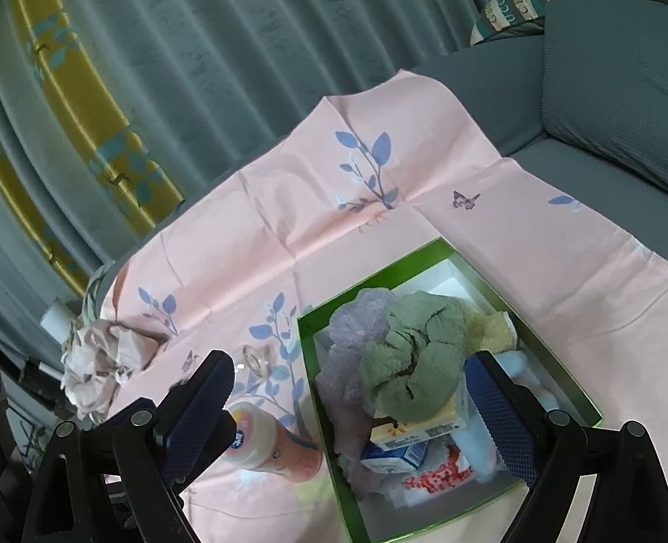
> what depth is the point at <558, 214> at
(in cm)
36.3 centimetres
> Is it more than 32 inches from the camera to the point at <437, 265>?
no
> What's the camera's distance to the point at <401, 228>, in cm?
50.2 centimetres
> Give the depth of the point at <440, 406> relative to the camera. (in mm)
176 millimetres
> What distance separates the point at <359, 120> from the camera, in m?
0.533 metres
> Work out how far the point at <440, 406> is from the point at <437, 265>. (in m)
0.213 metres
